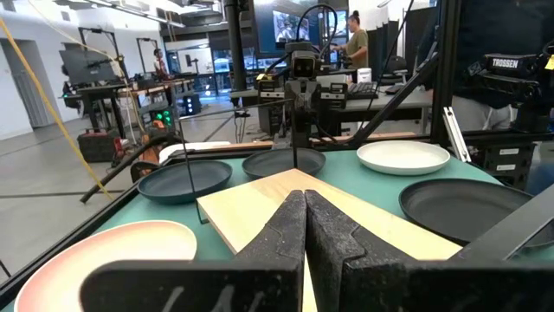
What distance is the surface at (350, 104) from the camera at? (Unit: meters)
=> roughly 1.087 meters
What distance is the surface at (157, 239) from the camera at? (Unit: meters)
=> roughly 0.412 meters
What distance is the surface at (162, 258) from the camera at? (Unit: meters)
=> roughly 0.376 meters
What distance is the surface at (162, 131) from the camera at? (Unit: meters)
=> roughly 2.767 meters
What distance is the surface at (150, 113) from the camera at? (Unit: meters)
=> roughly 4.743 meters
